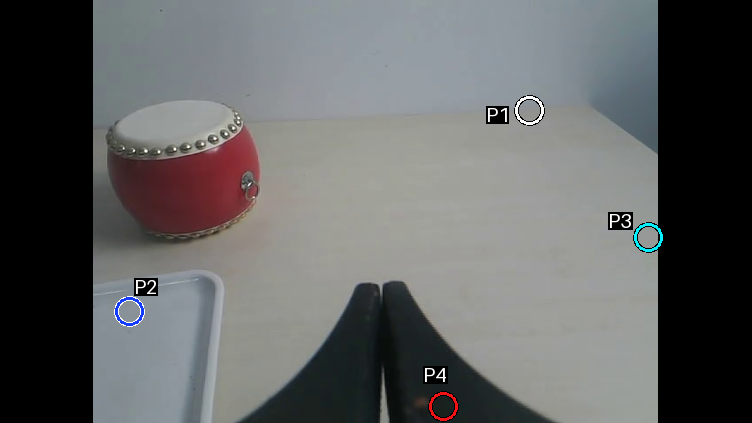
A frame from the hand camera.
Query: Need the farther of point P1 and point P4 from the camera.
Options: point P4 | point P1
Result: point P1
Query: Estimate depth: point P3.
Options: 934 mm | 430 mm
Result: 430 mm
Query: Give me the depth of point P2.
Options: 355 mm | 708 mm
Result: 355 mm
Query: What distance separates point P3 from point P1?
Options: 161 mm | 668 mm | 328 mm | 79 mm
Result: 328 mm
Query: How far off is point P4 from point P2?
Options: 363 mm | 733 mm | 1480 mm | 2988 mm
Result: 363 mm
